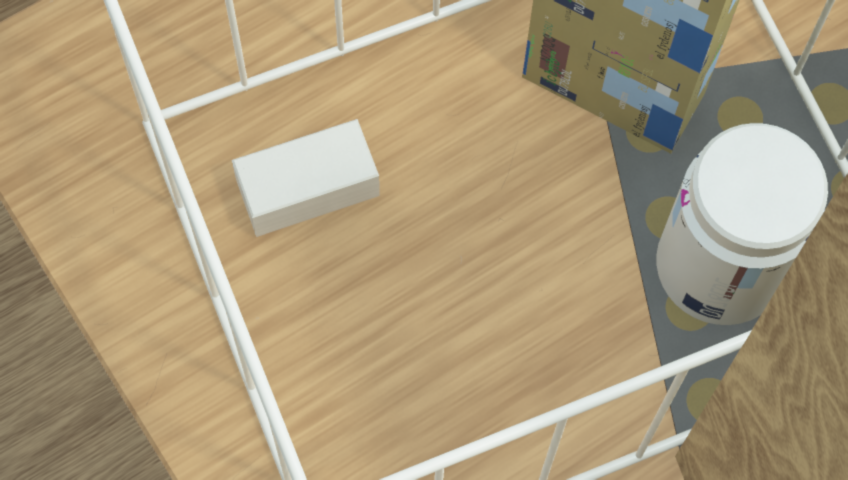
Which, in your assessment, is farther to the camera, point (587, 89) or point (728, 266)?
point (587, 89)

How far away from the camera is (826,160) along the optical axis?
916mm

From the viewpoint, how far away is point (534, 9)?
857mm

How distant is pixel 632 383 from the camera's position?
2.318ft

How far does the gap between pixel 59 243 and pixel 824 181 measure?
1.208 feet

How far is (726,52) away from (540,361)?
0.192 metres

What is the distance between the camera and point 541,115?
0.925 meters

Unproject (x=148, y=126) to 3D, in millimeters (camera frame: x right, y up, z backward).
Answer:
(-137, 56, -911)

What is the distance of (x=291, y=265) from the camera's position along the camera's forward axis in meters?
0.896

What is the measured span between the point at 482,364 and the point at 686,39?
187 mm

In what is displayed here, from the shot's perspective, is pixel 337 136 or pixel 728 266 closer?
pixel 728 266

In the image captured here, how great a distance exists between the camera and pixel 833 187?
2.989 feet

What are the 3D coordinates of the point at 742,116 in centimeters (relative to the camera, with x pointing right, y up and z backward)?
(16.0, 6.2, -92.3)

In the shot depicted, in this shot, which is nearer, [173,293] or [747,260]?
[747,260]

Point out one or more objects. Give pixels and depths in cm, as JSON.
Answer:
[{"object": "block", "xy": [306, 177], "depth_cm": 87.9}]

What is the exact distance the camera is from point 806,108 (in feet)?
3.036

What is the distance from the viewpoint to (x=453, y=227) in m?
0.904

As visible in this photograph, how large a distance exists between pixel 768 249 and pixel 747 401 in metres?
0.099
